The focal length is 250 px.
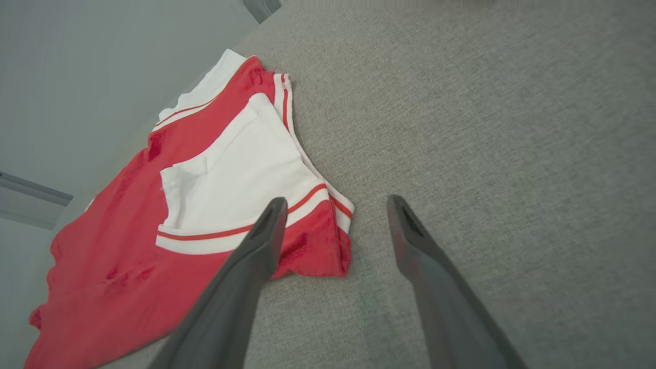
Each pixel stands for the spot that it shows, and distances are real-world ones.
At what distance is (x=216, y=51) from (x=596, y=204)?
0.79 metres

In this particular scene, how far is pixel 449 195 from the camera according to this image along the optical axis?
0.12 metres

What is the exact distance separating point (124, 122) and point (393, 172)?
3.031 ft

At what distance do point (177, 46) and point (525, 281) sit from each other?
81.7cm

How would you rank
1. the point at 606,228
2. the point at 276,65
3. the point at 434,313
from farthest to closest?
the point at 276,65 → the point at 606,228 → the point at 434,313

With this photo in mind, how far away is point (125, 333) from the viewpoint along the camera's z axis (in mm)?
187

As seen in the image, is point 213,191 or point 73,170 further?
point 73,170

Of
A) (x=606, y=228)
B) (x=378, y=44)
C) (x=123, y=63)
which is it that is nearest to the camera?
(x=606, y=228)

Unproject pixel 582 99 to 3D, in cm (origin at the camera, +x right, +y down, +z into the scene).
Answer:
(11.7, -3.8, 11.0)

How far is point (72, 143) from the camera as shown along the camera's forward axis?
0.76 meters

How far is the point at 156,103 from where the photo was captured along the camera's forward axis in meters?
0.73

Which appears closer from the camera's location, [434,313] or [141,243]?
[434,313]

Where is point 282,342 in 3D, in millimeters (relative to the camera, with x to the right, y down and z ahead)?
(-25, 89, 138)

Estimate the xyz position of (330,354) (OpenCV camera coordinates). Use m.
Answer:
(0.001, 0.086, 0.125)

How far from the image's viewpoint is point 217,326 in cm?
5.8

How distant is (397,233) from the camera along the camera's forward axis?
8.8cm

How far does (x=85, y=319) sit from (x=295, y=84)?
299 mm

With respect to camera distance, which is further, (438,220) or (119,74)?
(119,74)

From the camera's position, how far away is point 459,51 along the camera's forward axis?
0.496ft

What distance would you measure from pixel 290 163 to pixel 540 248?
0.14 meters

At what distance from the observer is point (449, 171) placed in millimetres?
128

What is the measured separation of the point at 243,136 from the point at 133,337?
177mm

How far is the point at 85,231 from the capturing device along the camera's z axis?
1.054 feet
